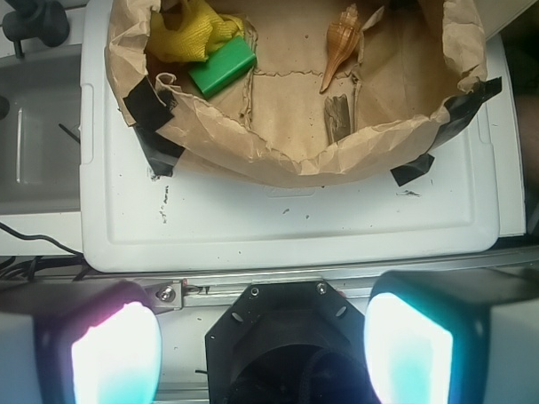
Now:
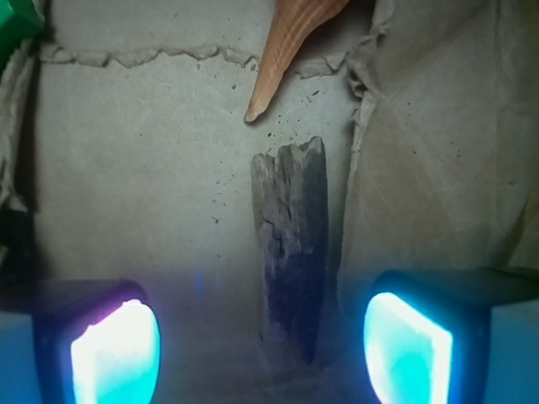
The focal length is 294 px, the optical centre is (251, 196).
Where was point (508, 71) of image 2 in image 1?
[406, 71]
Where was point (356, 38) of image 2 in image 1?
[353, 65]
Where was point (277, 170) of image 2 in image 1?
[333, 102]
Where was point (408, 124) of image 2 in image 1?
[373, 91]
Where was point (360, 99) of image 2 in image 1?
[356, 83]
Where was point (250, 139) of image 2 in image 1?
[321, 98]
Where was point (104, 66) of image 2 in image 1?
[274, 76]
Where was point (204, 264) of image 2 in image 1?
[308, 138]
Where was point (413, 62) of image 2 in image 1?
[372, 72]
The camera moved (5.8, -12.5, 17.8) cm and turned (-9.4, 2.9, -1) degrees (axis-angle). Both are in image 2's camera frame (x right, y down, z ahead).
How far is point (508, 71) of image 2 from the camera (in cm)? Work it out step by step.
Same point in image 1: (406, 71)
Lens distortion: too large to triangulate
Estimated depth: about 8.7 cm
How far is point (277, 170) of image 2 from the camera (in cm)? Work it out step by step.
Same point in image 1: (333, 102)
Lens distortion: small
With the camera's turn undone = (333, 102) rotated by (9.4, -2.9, 1) degrees = (324, 49)
Disparity in y = 49 - 170 = -121 px
Pixels from centre = 49 - 196 = -147 px
Depth = (focal length * move down - pixels from centre * move ahead) / disparity = (294 * (-12.5) - (-147) * 17.8) / (-121) = (-3675 - (-2616.6)) / (-121) = -1058.4 / (-121) = 8.7 cm
